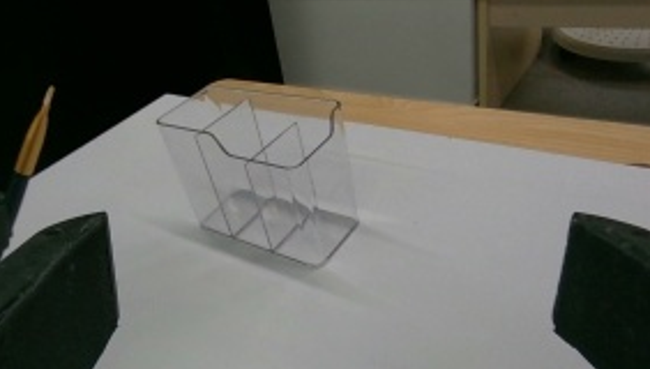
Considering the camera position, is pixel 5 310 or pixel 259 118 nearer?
pixel 5 310

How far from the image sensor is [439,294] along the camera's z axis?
0.313m

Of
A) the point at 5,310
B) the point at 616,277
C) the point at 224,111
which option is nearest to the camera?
the point at 5,310

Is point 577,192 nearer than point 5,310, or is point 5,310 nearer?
point 5,310

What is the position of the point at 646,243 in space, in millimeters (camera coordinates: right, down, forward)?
(52, 10, 84)

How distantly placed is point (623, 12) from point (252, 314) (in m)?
1.321

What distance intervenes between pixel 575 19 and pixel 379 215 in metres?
1.207

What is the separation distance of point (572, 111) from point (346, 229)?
1.457 meters

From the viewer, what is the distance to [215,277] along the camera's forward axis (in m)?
0.358

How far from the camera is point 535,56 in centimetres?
193.0

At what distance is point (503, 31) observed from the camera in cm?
155.6

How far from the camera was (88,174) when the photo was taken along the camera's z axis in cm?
52.8

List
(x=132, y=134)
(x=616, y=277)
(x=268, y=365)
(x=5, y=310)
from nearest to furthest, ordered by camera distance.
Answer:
(x=5, y=310), (x=616, y=277), (x=268, y=365), (x=132, y=134)

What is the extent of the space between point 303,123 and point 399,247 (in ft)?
0.360

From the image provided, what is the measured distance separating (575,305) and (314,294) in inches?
9.69

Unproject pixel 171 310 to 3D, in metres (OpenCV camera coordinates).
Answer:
(-0.107, 0.087, 0.338)

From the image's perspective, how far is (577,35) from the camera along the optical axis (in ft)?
5.694

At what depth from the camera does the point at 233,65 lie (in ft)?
4.968

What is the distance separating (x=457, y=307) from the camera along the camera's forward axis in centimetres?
30.2

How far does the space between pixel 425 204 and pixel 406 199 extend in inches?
0.62

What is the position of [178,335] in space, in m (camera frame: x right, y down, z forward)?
(-0.096, 0.099, 0.318)

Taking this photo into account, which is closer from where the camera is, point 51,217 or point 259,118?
point 259,118

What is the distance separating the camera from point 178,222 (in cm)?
42.4
